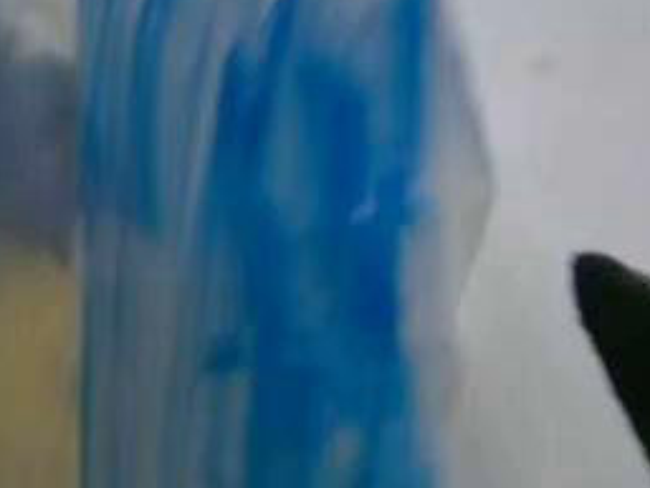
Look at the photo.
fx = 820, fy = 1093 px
> what is distance of point (464, 107) to the camera
Approx. 9.8in
> What is the Euclidean distance between point (49, 109) and point (537, 269)?
Approx. 6.1in
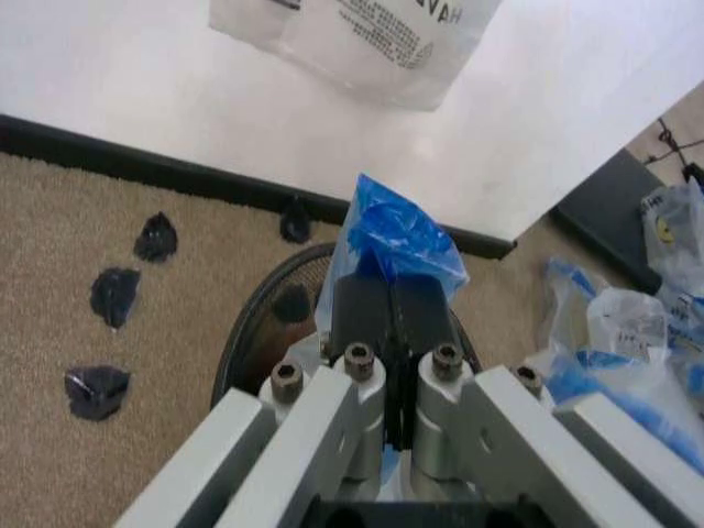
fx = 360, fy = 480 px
> what is distance of point (146, 257) to the camera
Approx. 18.9in
> What is the Euclidean distance between point (320, 228) and point (109, 151)?
Approx. 12.3in
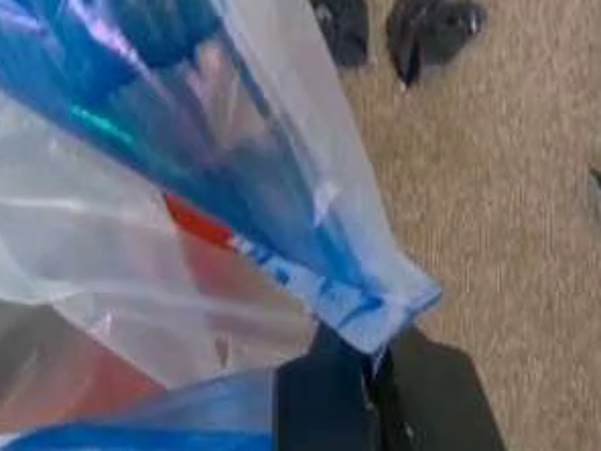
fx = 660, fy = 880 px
> what is distance of point (559, 433) to the camera
Approx. 14.0in
> What is the Euclidean distance between point (553, 273) and point (535, 419)?
Approx. 2.6in
